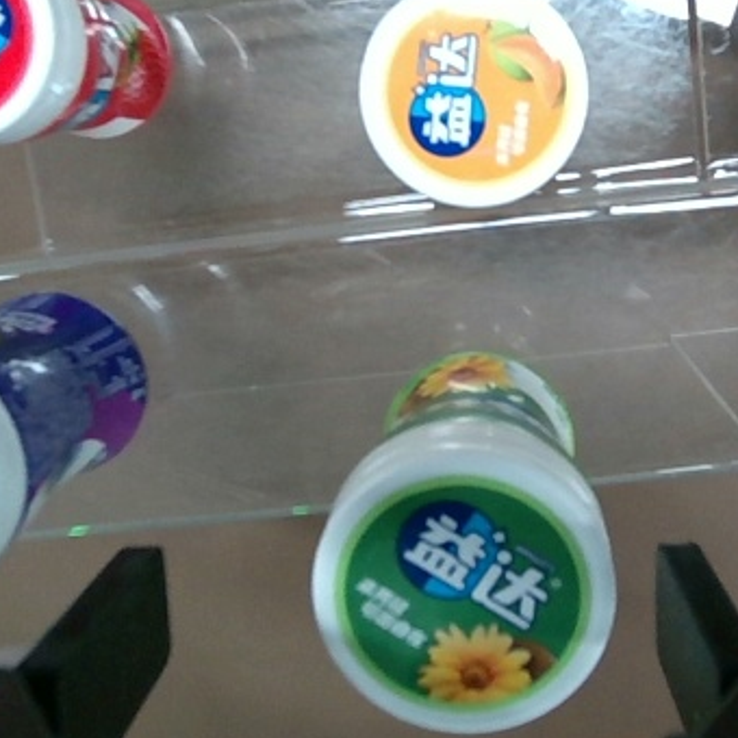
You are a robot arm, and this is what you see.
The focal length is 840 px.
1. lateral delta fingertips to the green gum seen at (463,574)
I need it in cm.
From here, 0.8 cm right.
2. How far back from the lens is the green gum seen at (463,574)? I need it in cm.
I'd estimate 14.7 cm.
